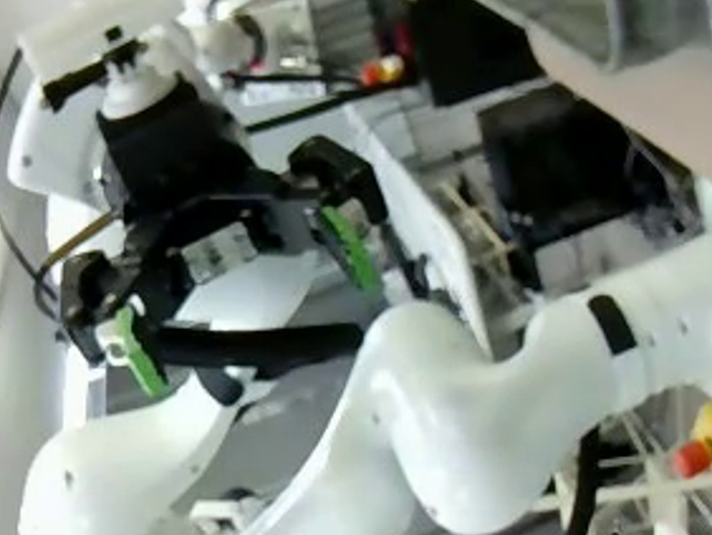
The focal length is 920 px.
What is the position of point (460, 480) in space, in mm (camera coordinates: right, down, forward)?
(84, 167, 710)

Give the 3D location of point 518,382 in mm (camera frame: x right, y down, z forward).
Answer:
(132, 91, 733)

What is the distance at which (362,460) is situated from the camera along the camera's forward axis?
30.70 inches

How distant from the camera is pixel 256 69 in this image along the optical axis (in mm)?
1992

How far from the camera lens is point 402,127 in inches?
109.47

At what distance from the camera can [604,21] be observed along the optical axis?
531 mm

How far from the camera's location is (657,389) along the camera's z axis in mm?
769

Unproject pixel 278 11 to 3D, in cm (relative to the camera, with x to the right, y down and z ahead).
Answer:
(-17.0, -59.0, 206.0)

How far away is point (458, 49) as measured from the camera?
173.0 cm

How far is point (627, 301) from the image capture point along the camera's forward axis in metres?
0.759

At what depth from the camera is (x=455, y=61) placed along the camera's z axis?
1.745m

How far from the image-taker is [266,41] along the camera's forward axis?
2.034 m
